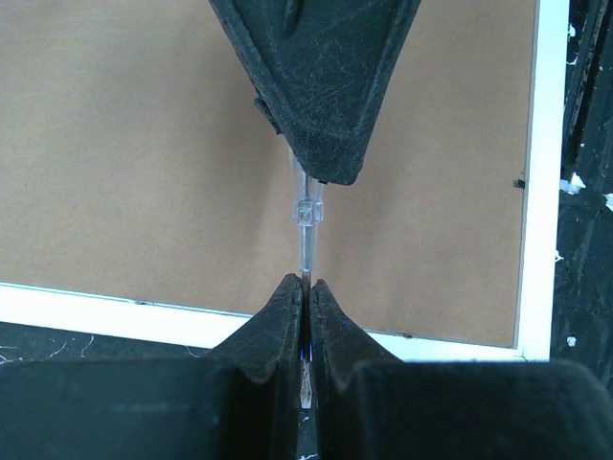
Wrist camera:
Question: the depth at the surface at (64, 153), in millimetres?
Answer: That's 227 mm.

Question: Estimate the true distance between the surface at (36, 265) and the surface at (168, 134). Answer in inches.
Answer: Around 3.9 in.

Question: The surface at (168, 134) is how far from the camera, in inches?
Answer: The depth is 9.0 in.

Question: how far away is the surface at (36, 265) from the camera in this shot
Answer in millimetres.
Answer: Somewhere near 219 mm.

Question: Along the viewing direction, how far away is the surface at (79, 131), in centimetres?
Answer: The depth is 22.8 cm.

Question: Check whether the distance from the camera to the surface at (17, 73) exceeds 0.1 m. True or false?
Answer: true

